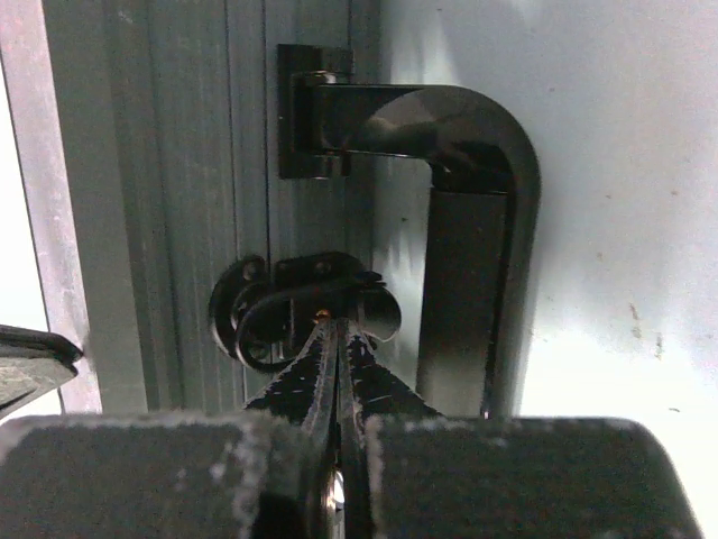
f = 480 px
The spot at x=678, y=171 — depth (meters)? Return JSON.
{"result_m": 0.102}

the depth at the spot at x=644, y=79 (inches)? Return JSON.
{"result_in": 4.1}

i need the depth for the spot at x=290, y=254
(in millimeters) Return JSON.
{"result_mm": 150}

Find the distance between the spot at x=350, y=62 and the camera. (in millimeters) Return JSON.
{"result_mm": 126}

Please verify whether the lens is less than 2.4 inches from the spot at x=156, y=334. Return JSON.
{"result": false}

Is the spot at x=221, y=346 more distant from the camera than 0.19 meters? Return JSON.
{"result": false}

